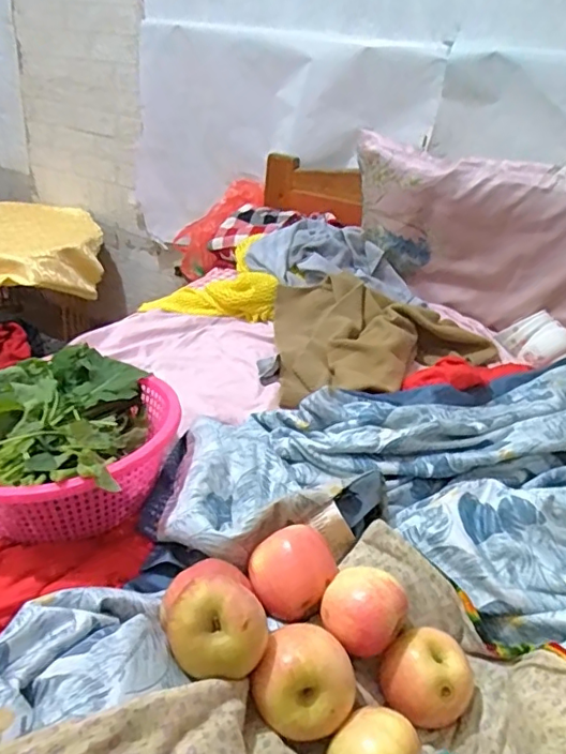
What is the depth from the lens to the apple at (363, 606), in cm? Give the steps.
Edge pixels: (363, 565), (363, 658)
Real span across the view ≈ 9.4 cm
Span in pixels = 658 - 565 = 93 px
Focal length ≈ 600 px
Distance from the camera = focal length × real span / span in pixels = 600 × 9.4 / 93 = 60.6 cm
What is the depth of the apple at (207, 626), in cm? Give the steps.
Edge pixels: (213, 558), (213, 678)
Real span across the view ≈ 10.7 cm
Span in pixels = 678 - 558 = 120 px
Distance from the camera = focal length × real span / span in pixels = 600 × 10.7 / 120 = 53.5 cm
